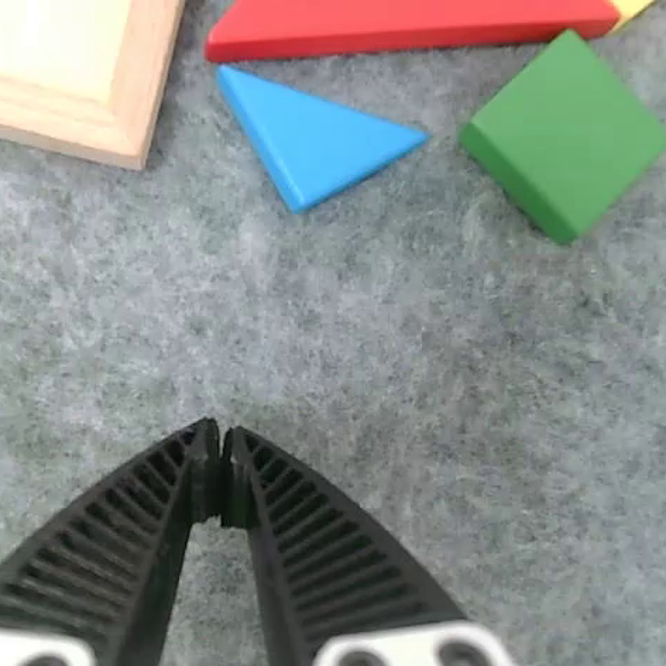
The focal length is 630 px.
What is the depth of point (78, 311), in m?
0.136
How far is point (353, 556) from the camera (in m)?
0.090
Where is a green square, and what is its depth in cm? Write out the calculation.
Pixel: (563, 136)
Edge pixels: (510, 80), (619, 196)
Apparent size = sqrt((619 - 510)^2 + (196 - 80)^2) = 159 px
Actual size ≈ 3.6 cm
Distance from the camera = focal length * actual size / apparent size = 630 * 3.6 / 159 = 14.3 cm
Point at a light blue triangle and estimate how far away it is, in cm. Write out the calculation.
Pixel: (316, 136)
Edge pixels: (286, 205), (323, 99)
Apparent size = sqrt((323 - 286)^2 + (205 - 99)^2) = 112 px
Actual size ≈ 2.4 cm
Distance from the camera = focal length * actual size / apparent size = 630 * 2.4 / 112 = 13.5 cm
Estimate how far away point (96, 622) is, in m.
0.080
